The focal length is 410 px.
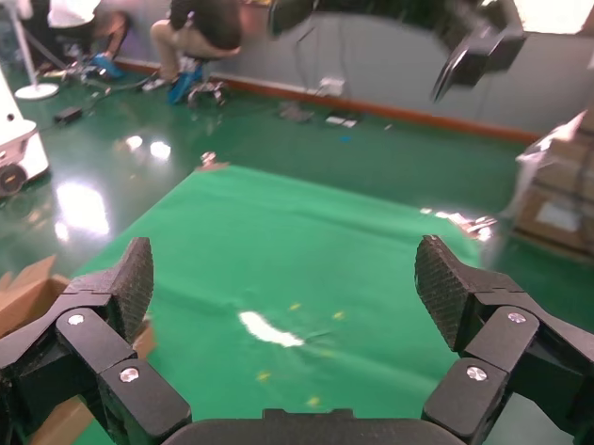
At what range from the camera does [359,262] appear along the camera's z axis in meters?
0.703

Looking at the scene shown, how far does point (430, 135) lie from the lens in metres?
3.090

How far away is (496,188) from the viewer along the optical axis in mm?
2511

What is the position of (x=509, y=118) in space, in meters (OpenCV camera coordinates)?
(1.470, -0.726, 2.984)

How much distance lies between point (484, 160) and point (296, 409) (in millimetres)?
2715

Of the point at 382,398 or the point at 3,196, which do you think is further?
the point at 3,196

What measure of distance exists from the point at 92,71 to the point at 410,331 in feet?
14.114

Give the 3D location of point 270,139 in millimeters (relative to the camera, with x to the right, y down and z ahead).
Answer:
(-191, -583, 2892)

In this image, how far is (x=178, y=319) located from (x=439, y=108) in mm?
3047

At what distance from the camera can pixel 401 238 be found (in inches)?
30.21

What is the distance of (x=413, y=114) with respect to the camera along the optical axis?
3.293 metres

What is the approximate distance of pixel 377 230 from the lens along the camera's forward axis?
77.9 centimetres

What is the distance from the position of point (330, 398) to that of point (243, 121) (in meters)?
2.865

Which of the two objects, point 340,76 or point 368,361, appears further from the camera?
point 340,76

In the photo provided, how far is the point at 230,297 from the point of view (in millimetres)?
610

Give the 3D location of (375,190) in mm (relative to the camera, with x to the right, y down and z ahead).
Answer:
(441, -183, 2399)

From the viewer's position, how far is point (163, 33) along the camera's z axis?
10.119ft

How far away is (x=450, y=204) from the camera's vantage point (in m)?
2.328

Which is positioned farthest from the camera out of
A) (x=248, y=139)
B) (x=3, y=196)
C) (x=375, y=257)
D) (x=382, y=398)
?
(x=248, y=139)

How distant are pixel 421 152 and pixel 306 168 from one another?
0.832 m

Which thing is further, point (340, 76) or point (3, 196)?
point (340, 76)

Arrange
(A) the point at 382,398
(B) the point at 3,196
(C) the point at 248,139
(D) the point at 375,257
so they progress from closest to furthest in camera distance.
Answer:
(A) the point at 382,398 → (D) the point at 375,257 → (B) the point at 3,196 → (C) the point at 248,139

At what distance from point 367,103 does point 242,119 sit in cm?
103.1
